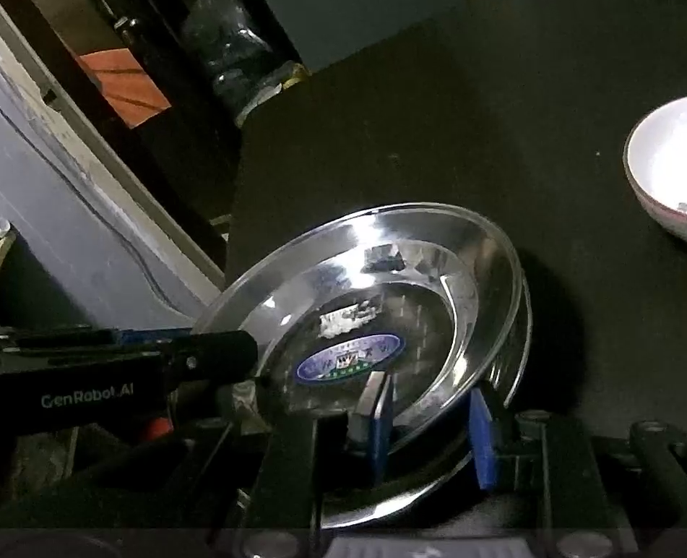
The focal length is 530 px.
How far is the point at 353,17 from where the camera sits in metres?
1.106

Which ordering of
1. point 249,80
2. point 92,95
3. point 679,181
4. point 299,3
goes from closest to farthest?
point 679,181, point 92,95, point 299,3, point 249,80

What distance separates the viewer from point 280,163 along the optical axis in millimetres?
449

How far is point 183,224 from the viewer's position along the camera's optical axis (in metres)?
1.062

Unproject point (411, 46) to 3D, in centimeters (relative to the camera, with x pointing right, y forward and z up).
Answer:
(6.0, 48.0, 22.3)

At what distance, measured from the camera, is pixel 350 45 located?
1157 millimetres

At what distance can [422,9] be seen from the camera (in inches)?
43.26

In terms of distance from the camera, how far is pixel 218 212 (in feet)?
5.993

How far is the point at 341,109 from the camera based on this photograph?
0.459 meters

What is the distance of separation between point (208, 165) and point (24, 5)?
992 millimetres

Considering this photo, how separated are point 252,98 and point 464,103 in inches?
56.06

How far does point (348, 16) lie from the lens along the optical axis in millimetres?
1103

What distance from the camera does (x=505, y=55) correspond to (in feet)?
1.270

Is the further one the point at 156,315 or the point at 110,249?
the point at 156,315

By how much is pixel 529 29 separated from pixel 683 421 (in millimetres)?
352

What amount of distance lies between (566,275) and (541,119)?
0.426 ft

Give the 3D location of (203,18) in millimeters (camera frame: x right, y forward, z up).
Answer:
(-507, 1644, 872)

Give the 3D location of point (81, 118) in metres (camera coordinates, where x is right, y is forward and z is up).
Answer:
(-0.475, 0.846, 0.274)

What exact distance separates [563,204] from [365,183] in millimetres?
145

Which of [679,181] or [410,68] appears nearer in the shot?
[679,181]

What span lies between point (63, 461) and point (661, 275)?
1.155 meters

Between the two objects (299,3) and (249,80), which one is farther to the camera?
(249,80)

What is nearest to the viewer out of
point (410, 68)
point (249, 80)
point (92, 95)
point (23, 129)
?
point (410, 68)
